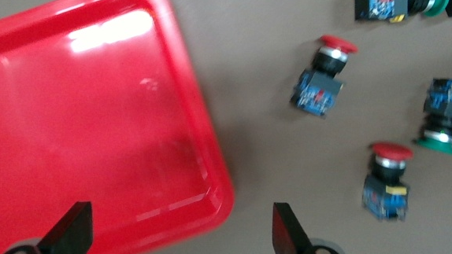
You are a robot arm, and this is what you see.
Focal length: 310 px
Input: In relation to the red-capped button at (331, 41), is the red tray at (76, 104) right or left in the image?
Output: Left
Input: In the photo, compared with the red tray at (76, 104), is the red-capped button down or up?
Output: Up
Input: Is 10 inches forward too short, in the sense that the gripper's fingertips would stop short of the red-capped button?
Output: No
